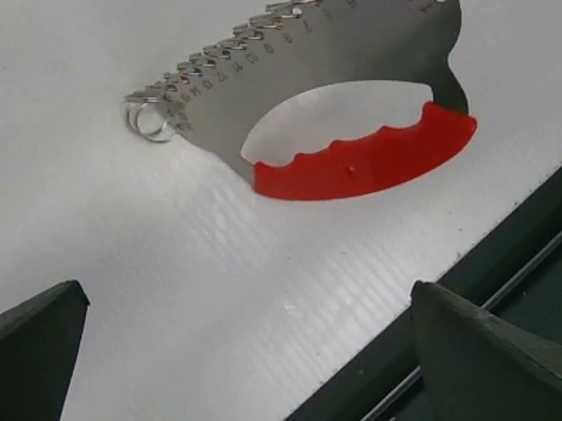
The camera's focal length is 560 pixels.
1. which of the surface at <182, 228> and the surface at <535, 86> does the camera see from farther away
the surface at <535, 86>
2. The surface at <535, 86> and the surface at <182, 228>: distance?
approx. 0.212 m
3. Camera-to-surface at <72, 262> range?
approx. 0.265 m
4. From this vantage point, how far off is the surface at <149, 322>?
approx. 0.272 m
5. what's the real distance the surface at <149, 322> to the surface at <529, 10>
approx. 0.269 m
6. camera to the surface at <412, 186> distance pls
approx. 0.305 m
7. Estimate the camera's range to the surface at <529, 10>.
approx. 0.325 m
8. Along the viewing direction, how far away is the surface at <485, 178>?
approx. 0.315 m
